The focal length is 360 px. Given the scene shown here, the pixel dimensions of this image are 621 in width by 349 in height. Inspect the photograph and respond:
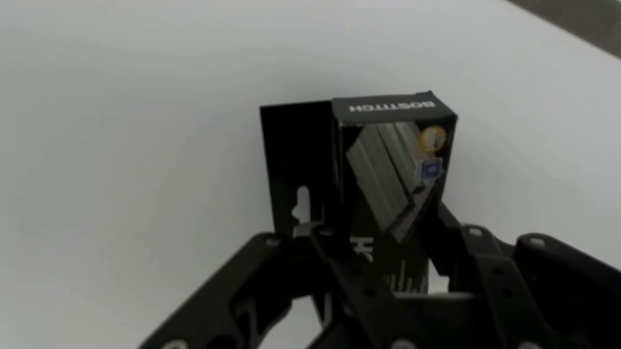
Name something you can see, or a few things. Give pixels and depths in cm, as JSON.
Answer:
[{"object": "black box", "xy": [395, 186], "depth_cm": 13.7}]

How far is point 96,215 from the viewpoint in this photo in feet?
0.648

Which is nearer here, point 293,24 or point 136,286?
point 293,24

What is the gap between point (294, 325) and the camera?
0.253 metres

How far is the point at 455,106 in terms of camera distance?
0.588 feet

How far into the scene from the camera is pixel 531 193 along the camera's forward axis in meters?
0.212

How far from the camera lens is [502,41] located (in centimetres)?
16.4

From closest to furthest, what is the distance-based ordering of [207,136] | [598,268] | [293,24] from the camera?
1. [598,268]
2. [293,24]
3. [207,136]

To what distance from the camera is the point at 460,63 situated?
0.551 feet

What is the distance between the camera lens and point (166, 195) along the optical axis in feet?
0.636

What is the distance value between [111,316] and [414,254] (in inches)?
8.21

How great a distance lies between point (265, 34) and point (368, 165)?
0.243ft

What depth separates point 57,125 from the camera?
0.169 metres

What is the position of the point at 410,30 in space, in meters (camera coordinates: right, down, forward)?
(0.043, -0.065, 0.158)

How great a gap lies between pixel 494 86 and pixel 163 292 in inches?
9.02

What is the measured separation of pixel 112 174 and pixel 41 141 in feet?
0.112

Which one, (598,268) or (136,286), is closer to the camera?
(598,268)

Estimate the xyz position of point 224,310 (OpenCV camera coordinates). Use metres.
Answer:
(-0.022, 0.033, 0.087)
